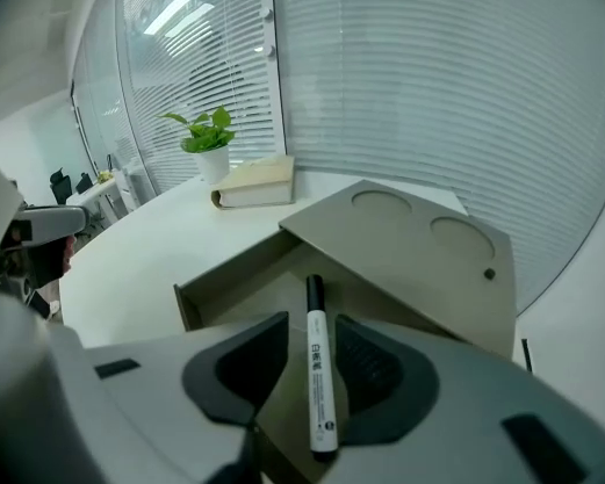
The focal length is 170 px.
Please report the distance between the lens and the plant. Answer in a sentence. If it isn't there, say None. The plant appears at a camera distance of 38.2 cm.
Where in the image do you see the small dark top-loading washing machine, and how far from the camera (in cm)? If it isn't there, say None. None
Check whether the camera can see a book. Yes
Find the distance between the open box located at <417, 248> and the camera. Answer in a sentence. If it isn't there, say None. From the lens, the open box located at <417, 248> is about 14.5 cm away.
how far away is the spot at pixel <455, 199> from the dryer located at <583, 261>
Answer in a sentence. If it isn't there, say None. None
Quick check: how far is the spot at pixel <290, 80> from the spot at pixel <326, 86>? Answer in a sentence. The straight-line distance between the spot at pixel <290, 80> and the spot at pixel <326, 86> is 9.8 cm.
